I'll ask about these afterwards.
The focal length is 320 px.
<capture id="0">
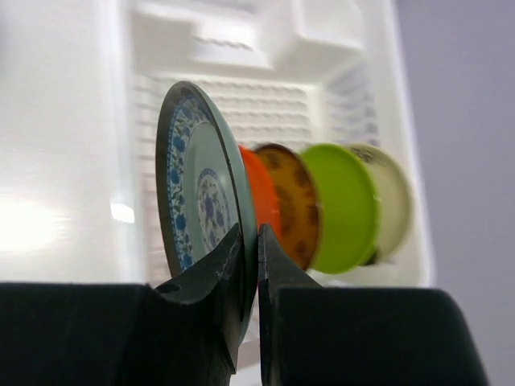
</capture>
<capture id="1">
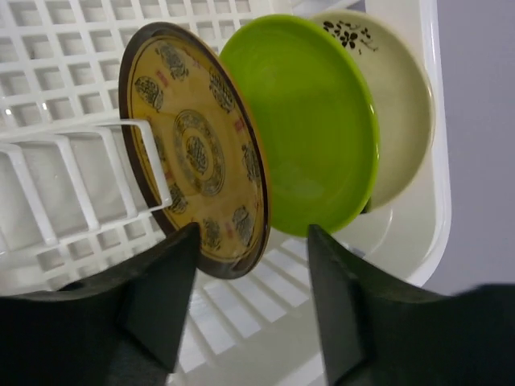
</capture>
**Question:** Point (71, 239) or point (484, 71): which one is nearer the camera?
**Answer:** point (71, 239)

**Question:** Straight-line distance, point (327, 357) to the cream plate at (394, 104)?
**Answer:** 6.4 inches

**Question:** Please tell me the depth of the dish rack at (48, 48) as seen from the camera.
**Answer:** 8.1 inches

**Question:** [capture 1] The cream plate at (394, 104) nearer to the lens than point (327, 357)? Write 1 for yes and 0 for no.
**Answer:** 0

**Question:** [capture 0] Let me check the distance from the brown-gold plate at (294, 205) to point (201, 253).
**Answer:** 5.2 inches

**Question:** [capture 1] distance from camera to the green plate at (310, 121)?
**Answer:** 7.9 inches

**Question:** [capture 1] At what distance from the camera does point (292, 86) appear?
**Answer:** 7.9 inches

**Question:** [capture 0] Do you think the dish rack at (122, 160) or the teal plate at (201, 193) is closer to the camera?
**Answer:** the teal plate

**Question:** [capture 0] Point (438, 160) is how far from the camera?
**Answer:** 18.2 inches

